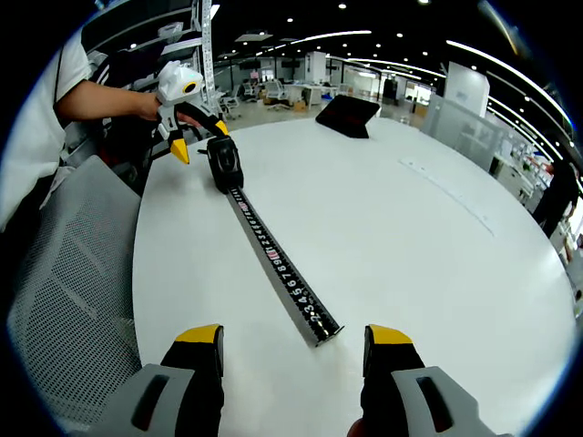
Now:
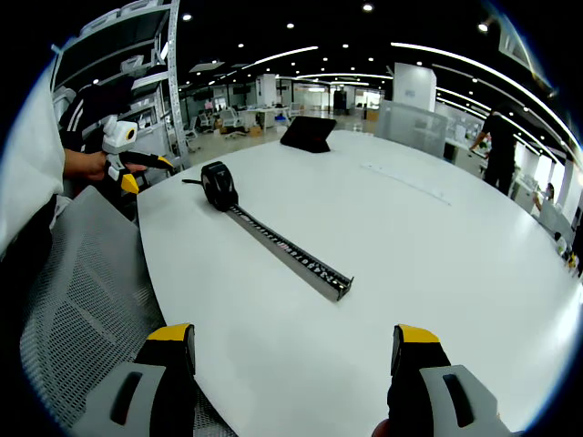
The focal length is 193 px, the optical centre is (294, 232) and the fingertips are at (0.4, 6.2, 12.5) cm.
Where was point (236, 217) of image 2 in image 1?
[234, 203]
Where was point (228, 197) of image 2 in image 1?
[230, 178]
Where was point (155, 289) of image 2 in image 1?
[133, 270]
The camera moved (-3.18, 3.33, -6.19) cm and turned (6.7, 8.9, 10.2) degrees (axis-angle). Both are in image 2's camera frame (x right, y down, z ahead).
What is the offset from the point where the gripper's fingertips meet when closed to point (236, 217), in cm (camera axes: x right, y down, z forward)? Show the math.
In image 1: (234, 203)
Lens distortion: small
Without the rotation = (234, 203) rotated by (-6.7, -8.9, -10.2) degrees = (197, 239)
Parallax in x = 197 - 236 = -39 px
Pixels from centre = 197 - 294 = -97 px
Depth = (focal length * move right - pixels from centre * move ahead) / parallax = (193 * (-3.18) - (-97) * (-6.19)) / (-39) = (-613.74 - 600.43) / (-39) = -1214.17 / (-39) = 31.1 cm
Right of the camera ~ -9.6 cm
Down from the camera ~ -2.5 cm
Offset = (right, down, depth) - fingertips = (-9.6, -2.5, 31.1) - (0.4, 6.2, 12.5) = (-10.0, -8.7, 18.6) cm
If I closed now, would that point be between the fingertips? no
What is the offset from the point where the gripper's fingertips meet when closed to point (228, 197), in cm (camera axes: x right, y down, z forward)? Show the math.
In image 1: (230, 178)
Lens distortion: small
Without the rotation = (230, 178) rotated by (-6.7, -8.9, -10.2) degrees = (189, 214)
Parallax in x = 189 - 228 = -39 px
Pixels from centre = 189 - 294 = -105 px
Depth = (focal length * move right - pixels from centre * move ahead) / parallax = (193 * (-3.18) - (-105) * (-6.19)) / (-39) = (-613.74 - 649.95) / (-39) = -1263.69 / (-39) = 32.4 cm
Right of the camera ~ -11.7 cm
Down from the camera ~ -6.2 cm
Offset = (right, down, depth) - fingertips = (-11.7, -6.2, 32.4) - (0.4, 6.2, 12.5) = (-12.1, -12.4, 19.9) cm
If I closed now, would that point be between the fingertips? no
